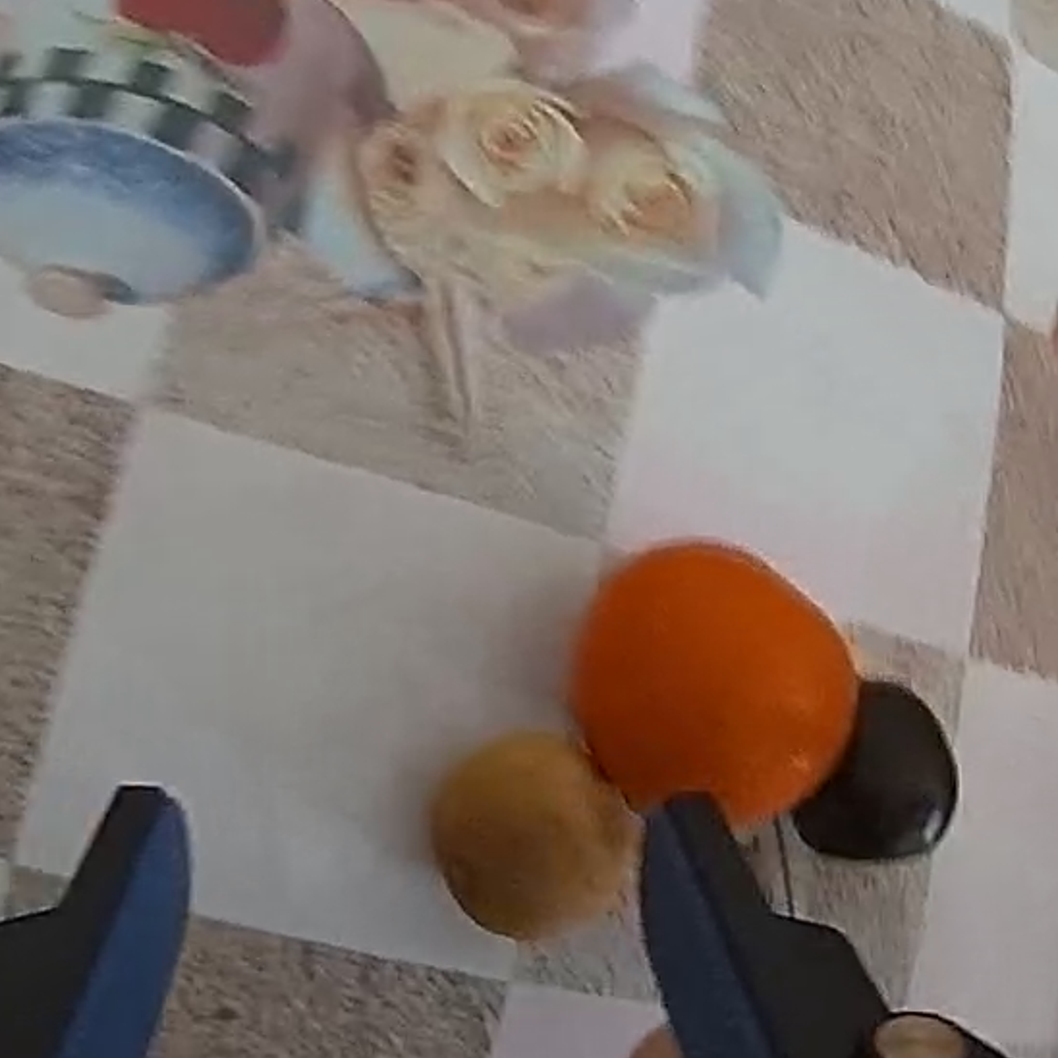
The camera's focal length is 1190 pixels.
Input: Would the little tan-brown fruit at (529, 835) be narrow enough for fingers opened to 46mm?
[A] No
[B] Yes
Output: B
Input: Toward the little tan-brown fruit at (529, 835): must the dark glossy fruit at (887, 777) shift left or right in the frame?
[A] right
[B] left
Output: B
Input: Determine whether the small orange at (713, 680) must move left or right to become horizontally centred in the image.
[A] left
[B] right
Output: A
